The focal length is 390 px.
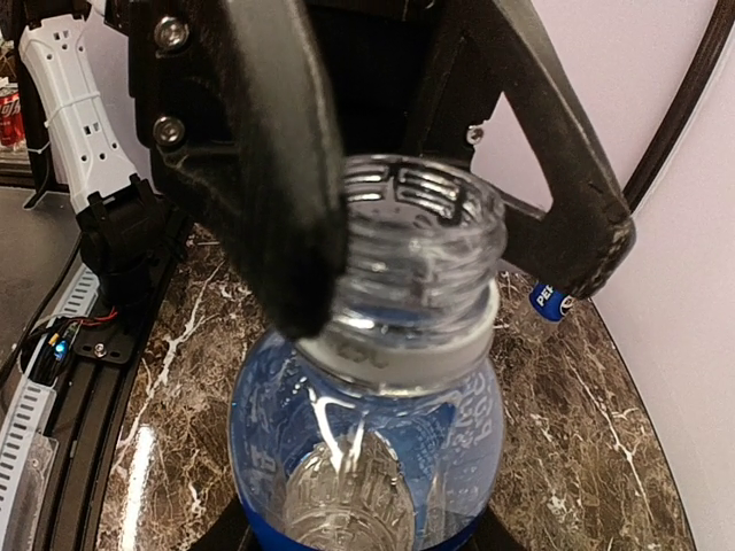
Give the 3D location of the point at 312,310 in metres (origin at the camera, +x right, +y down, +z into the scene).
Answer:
(-0.004, 0.003, 0.040)

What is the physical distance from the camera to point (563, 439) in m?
0.419

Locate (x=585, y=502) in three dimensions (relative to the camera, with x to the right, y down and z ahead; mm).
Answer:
(268, 265, 356)

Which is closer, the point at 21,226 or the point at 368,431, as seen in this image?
the point at 368,431

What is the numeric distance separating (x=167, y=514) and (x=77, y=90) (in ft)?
1.279

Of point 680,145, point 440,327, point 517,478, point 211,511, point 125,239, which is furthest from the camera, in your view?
point 680,145

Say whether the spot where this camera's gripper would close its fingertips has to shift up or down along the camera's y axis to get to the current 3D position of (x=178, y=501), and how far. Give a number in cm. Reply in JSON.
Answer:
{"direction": "down", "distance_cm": 14.2}

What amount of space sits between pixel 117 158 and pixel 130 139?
0.846 feet

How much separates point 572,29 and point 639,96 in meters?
0.178

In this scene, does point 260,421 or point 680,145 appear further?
point 680,145

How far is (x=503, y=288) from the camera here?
0.613m

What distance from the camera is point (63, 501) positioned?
0.780 ft

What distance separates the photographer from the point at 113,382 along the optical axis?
33.7 cm

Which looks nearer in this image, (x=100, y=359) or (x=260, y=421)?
(x=260, y=421)

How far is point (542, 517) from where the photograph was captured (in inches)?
13.26

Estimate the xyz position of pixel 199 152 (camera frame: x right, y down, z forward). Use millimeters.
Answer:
(-33, -26, 75)

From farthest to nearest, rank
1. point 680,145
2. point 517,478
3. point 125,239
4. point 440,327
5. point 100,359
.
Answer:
point 680,145 → point 517,478 → point 100,359 → point 125,239 → point 440,327

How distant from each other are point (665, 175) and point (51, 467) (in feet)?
3.061

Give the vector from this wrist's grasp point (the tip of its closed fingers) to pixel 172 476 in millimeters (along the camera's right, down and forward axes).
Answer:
(-164, 126, 199)

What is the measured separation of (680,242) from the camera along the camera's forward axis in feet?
1.611

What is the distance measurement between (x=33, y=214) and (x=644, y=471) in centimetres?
97.5

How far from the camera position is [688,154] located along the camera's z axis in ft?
1.558

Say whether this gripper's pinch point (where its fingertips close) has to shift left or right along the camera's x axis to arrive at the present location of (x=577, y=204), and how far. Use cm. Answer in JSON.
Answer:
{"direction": "right", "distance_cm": 3.2}

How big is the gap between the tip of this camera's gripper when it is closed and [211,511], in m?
0.271

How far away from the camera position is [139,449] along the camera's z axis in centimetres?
30.0

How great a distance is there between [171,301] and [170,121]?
40.7 cm

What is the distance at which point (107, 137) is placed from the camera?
30.6 cm
